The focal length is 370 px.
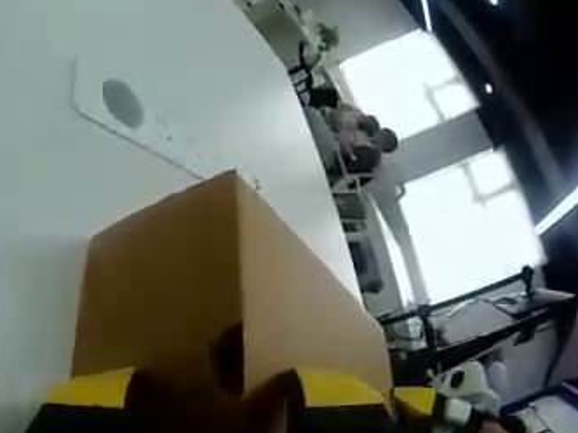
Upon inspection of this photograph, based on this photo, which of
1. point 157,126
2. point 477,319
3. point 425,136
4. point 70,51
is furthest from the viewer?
point 425,136

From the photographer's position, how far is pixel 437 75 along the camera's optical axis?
5.309m

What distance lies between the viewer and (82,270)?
0.534 ft

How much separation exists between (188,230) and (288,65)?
4040 millimetres

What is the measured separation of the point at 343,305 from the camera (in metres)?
0.231

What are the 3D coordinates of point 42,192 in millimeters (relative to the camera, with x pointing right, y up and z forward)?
(-123, 12, 153)

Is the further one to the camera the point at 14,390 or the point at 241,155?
the point at 241,155

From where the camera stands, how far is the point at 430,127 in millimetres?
5233

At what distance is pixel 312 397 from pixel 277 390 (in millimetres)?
22

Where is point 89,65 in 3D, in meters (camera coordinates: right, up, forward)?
(-0.139, 0.112, 0.219)

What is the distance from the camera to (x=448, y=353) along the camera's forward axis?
0.883 meters

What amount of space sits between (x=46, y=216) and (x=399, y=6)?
6779mm

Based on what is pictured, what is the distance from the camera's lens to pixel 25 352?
0.117m

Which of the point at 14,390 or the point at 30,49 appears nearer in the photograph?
the point at 14,390

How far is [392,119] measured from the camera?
539.7cm

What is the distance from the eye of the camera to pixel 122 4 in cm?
29.1

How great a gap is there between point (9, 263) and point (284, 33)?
4340 mm

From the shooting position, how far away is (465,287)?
452.7cm

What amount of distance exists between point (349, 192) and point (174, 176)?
232.1 centimetres

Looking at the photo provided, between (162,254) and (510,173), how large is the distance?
5718 millimetres

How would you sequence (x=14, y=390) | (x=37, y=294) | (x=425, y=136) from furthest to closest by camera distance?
(x=425, y=136), (x=37, y=294), (x=14, y=390)

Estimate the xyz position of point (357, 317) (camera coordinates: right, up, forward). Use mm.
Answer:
(53, -73, 261)
